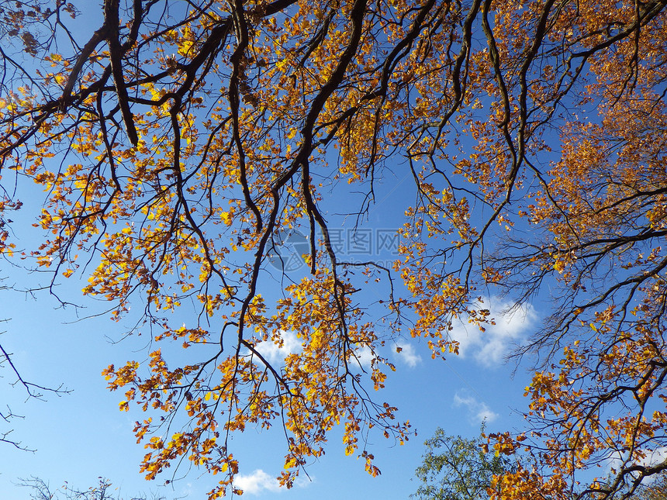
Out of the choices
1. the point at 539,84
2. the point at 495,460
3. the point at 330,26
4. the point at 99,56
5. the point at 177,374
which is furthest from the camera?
the point at 495,460

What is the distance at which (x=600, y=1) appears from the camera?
7.37 m

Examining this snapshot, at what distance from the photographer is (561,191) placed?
8312 mm

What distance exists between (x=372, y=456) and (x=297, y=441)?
1.23 meters

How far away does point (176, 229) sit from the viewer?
3.81 metres

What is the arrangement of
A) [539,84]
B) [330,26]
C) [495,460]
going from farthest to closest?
[495,460], [539,84], [330,26]

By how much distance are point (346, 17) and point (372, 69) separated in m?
0.69

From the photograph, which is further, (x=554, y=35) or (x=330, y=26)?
(x=554, y=35)

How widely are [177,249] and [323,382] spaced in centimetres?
291

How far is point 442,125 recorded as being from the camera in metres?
4.30

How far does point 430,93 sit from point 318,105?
3.69 metres

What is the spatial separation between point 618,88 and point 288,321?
26.9ft

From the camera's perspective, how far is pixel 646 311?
570 cm

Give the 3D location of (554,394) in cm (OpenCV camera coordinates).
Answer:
(307, 202, 505)

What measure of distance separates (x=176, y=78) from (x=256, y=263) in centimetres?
208

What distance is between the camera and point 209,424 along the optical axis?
405 cm

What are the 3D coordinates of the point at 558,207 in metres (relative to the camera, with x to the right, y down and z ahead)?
(2.88, -0.55, 4.65)

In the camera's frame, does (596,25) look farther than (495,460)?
No

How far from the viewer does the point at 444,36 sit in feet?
18.4

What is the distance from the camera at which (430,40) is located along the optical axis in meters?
4.57

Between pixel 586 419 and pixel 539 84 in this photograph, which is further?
pixel 539 84

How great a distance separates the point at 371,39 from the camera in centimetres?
562

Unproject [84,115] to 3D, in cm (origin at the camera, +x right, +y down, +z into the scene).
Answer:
(-284, -154, 414)
